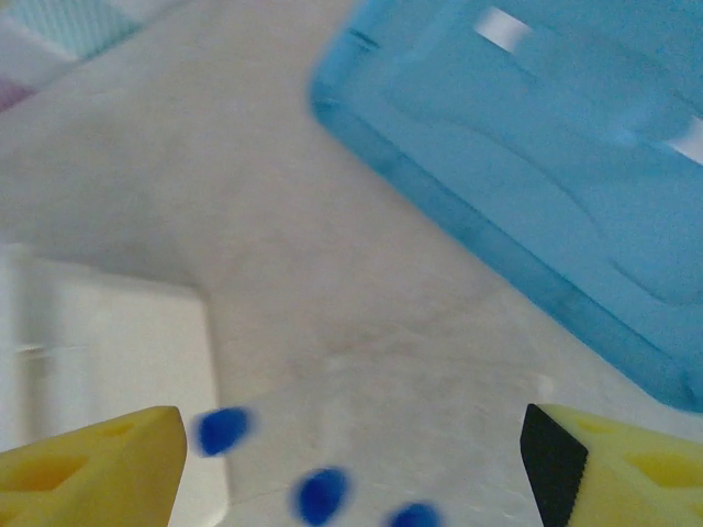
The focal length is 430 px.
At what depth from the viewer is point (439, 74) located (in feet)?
0.964

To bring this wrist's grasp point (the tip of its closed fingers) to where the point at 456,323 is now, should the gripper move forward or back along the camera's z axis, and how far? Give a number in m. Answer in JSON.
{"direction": "forward", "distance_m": 0.188}

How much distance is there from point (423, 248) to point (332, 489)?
0.617ft

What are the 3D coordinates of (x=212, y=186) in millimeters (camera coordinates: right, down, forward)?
(-116, -68, 373)

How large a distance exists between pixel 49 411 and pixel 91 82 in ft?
1.261

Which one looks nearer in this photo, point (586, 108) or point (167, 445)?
point (167, 445)

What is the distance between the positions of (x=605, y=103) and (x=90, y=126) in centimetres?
46.5

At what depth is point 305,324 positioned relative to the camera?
12.80 inches

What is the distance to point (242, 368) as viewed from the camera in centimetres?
34.5

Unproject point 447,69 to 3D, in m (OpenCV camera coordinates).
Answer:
(0.069, -0.133, 0.292)

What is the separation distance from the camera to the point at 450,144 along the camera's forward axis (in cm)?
28.7

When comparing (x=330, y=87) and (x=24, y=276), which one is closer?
(x=24, y=276)

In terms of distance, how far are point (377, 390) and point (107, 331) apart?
0.574 ft

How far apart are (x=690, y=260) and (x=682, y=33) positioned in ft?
0.418

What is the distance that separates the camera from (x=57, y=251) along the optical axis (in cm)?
44.2

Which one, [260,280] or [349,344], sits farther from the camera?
[260,280]

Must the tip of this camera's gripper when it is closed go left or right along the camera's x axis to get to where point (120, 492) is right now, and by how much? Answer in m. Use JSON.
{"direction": "left", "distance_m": 0.038}

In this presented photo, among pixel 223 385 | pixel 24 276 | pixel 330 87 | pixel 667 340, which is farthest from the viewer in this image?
pixel 223 385

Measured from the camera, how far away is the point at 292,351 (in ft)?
1.075

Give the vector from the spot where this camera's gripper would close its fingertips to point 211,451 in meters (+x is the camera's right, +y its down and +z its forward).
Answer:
(-0.049, 0.031, 0.060)

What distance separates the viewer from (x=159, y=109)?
40.7cm

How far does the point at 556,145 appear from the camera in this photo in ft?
0.855

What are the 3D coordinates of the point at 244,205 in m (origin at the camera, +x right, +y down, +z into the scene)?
(-0.084, -0.049, 0.357)

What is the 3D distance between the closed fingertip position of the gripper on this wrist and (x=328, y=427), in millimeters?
233

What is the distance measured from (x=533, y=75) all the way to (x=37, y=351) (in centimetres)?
31.7

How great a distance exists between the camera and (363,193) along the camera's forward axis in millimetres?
316

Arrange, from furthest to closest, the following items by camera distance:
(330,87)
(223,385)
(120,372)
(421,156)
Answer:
(223,385), (330,87), (421,156), (120,372)
